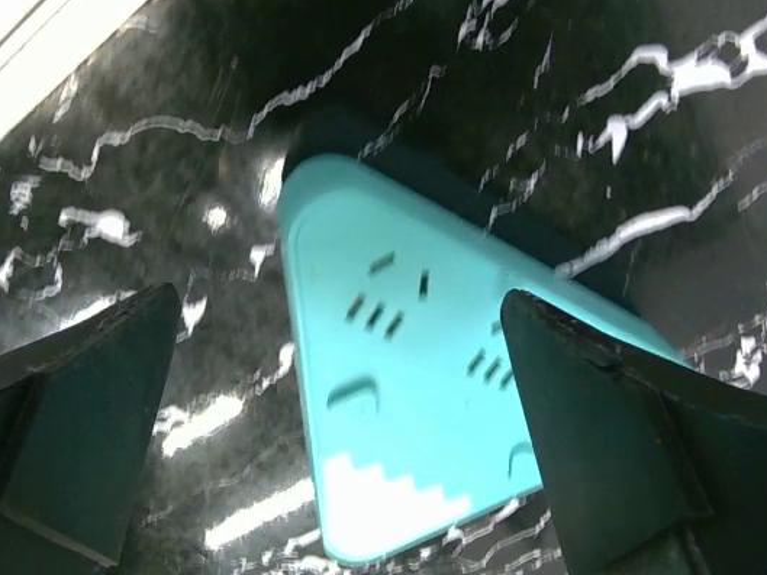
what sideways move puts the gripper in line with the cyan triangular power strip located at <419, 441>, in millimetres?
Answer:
My estimate is 24 millimetres right.
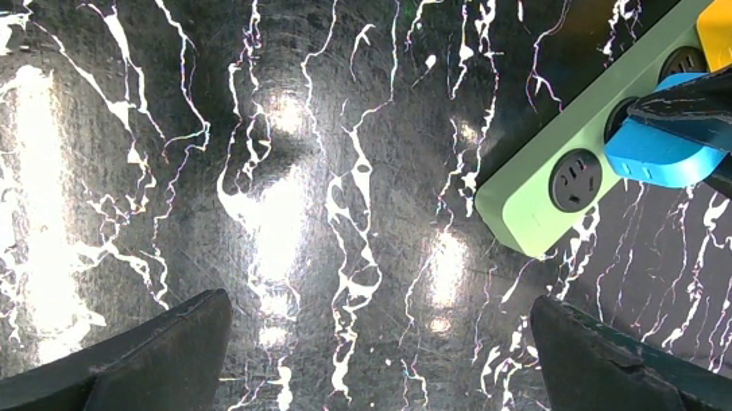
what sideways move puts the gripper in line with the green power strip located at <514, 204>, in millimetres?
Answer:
My estimate is 69 millimetres right.
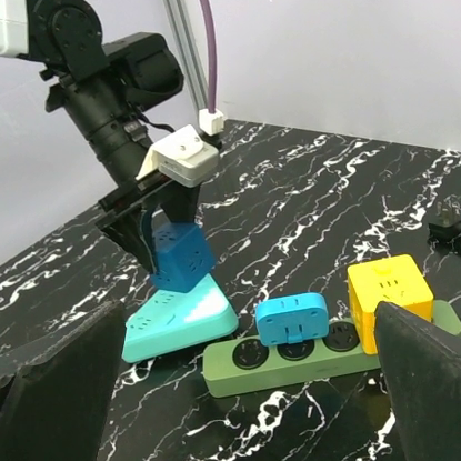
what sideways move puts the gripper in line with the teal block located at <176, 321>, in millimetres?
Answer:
My estimate is 79 millimetres left.
